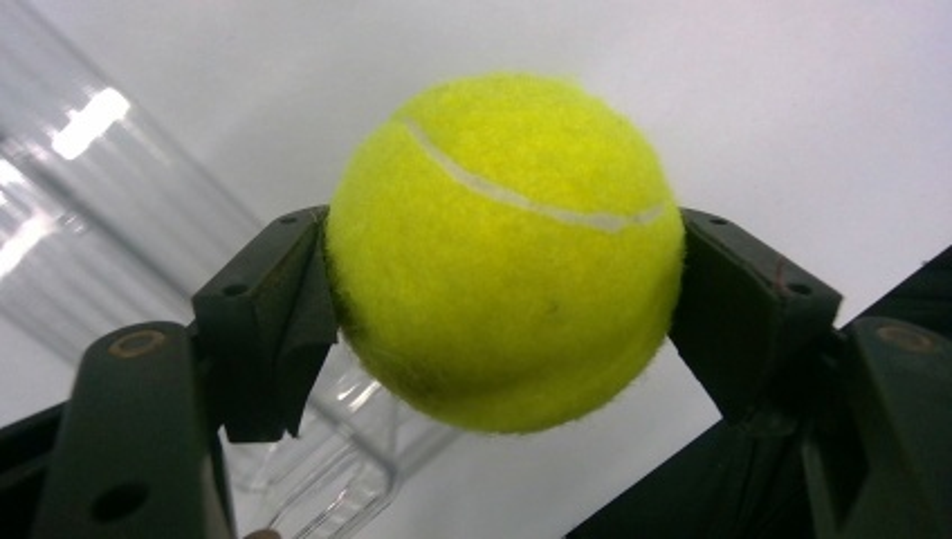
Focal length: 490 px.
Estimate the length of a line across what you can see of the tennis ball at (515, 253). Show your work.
Real size ≈ 6.7 cm
Endpoints: (328, 253), (681, 253)
Apparent size = 681 − 328 = 353 px
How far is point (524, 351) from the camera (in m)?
0.078
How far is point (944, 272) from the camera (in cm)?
23.5
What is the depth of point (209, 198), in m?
0.181
